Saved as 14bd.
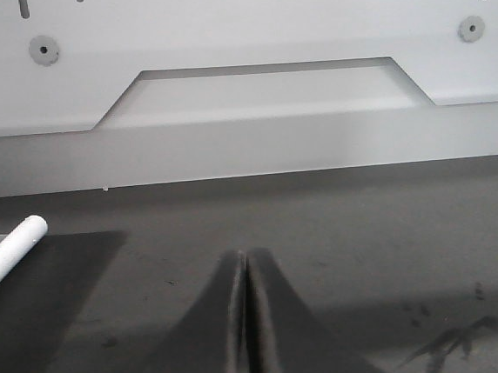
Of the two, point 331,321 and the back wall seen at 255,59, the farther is the back wall seen at 255,59.
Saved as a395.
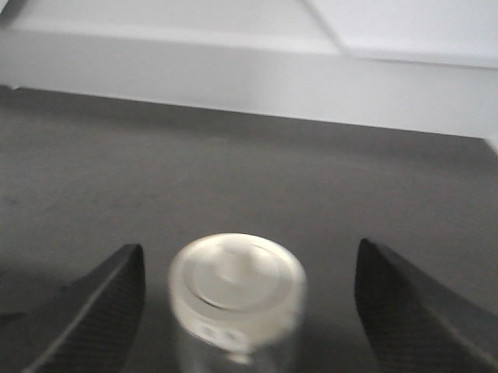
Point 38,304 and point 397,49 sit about 0.631 meters from each other.
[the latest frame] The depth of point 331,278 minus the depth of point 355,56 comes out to -0.323 meters.
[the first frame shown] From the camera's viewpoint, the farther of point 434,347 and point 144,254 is point 144,254.
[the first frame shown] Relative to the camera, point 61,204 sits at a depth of 0.837 meters.
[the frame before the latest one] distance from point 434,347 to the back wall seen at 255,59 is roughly 0.626 meters
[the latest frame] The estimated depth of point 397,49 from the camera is 0.656 meters.
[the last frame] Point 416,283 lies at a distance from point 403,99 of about 0.682 meters.
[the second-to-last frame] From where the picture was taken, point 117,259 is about 0.606 meters away.
